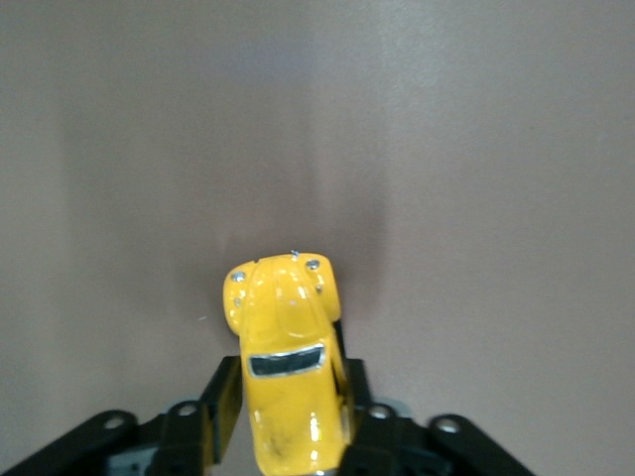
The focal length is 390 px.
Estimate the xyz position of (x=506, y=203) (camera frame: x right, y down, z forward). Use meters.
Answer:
(0.083, -0.016, 0.170)

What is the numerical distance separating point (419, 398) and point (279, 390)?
74mm

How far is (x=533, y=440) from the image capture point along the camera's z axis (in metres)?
0.182

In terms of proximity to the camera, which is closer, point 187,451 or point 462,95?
point 187,451

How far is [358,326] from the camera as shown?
6.94 inches

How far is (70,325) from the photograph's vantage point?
6.96 inches

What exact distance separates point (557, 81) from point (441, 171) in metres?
0.063

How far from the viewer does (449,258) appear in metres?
0.173

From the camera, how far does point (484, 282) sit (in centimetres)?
17.4

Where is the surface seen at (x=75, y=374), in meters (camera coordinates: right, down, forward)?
(-0.115, 0.064, 0.179)

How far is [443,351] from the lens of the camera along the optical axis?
0.583 ft

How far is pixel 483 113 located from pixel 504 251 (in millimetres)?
62

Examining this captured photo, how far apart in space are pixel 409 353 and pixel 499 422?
2.21 inches

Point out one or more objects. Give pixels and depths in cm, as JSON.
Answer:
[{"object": "yellow beetle car", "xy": [287, 357], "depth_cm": 14.7}]

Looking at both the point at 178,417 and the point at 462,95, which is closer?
the point at 178,417

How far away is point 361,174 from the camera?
0.169 metres

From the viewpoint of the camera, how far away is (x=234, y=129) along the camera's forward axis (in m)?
0.167
